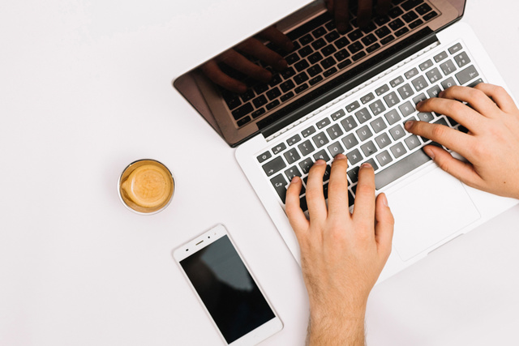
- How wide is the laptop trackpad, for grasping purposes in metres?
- ~0.104m.
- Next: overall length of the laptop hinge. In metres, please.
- ~0.232m.
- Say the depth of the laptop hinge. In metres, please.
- ~0.580m.
